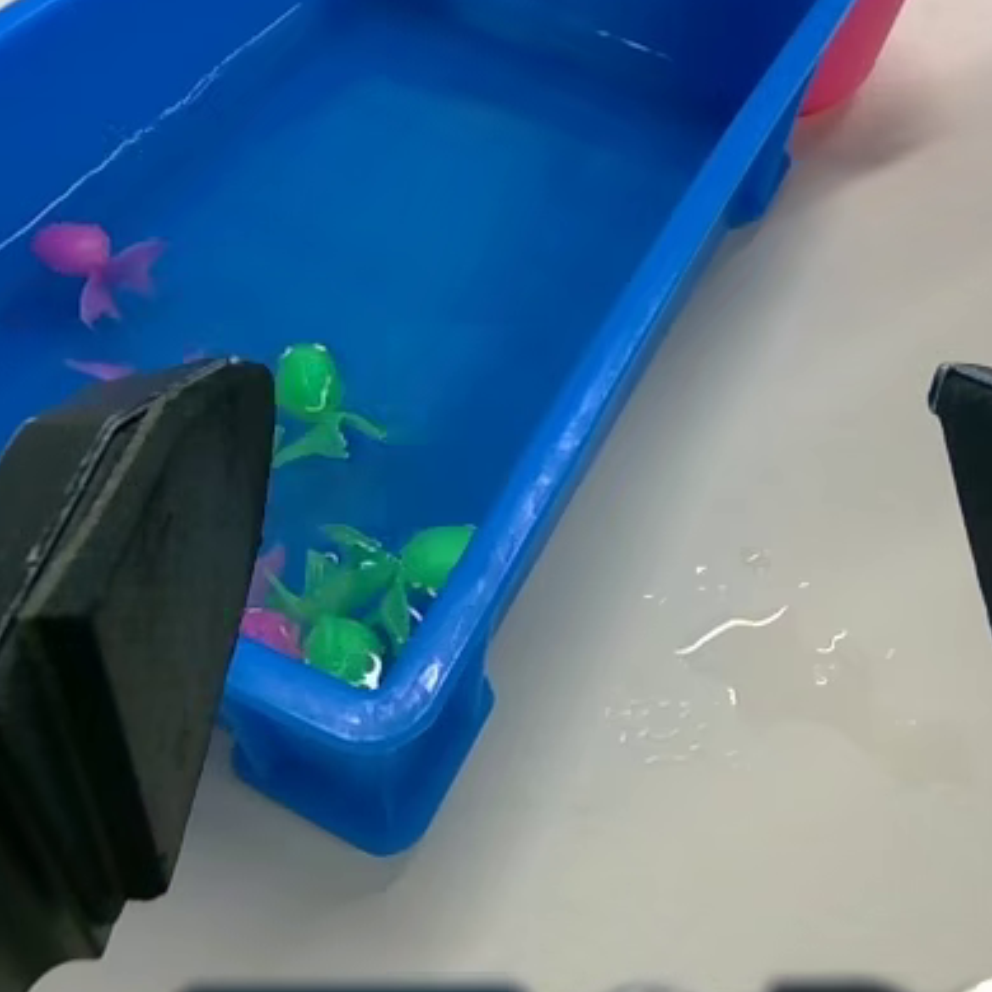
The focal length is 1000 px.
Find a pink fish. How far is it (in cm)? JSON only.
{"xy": [72, 248], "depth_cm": 27.9}
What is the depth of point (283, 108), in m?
0.352
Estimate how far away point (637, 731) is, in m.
0.252
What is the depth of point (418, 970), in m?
0.213
